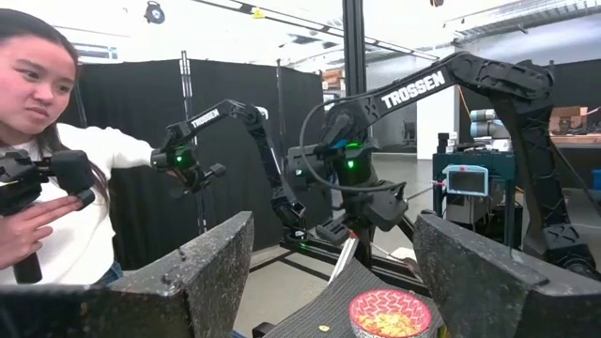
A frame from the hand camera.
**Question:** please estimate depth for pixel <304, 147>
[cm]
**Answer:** 51.0

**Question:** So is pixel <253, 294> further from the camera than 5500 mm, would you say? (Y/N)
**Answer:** N

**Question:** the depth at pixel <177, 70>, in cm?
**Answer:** 226.6

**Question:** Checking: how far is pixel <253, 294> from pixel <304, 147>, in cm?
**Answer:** 209.5

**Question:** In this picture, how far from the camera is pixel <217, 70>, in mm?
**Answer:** 2399

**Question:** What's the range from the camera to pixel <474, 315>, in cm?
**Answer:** 7.2

